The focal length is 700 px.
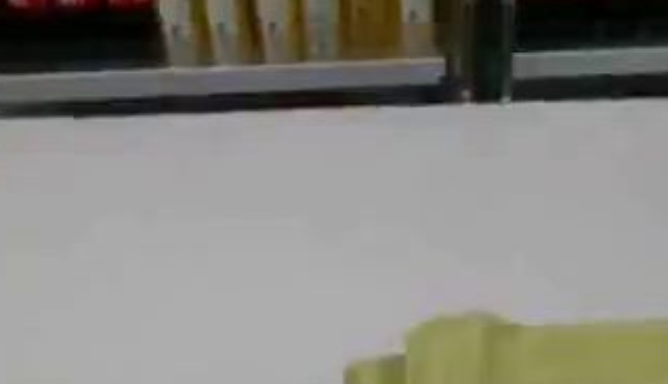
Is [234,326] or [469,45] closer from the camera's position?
[234,326]

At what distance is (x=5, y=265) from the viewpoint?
38.9 centimetres

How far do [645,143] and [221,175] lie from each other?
32.0cm

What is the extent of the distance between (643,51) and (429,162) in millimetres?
758

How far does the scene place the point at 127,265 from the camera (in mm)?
381

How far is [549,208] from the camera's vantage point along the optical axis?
419 mm

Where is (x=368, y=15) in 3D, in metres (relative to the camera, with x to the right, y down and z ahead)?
(0.057, -0.274, 1.111)

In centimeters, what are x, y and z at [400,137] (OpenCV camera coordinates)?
(5.4, -4.3, 55.5)

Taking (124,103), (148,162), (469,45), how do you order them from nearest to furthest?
(148,162) < (469,45) < (124,103)

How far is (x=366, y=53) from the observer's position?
112.9 centimetres

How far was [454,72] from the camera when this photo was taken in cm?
107.3

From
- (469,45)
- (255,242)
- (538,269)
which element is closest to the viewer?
(538,269)

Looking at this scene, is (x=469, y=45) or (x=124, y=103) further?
(x=124, y=103)

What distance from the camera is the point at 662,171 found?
46.4 centimetres

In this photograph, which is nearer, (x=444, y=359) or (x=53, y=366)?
(x=444, y=359)

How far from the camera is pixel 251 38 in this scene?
1122 millimetres

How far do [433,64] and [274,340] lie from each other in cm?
85.2

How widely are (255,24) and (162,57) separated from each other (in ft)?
0.495

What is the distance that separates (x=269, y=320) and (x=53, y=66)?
905mm

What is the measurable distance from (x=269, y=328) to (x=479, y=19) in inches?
31.25

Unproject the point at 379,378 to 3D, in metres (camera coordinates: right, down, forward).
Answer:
(0.017, 0.071, 0.260)

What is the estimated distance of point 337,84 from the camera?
1.119 m

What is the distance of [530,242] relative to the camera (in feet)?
1.242
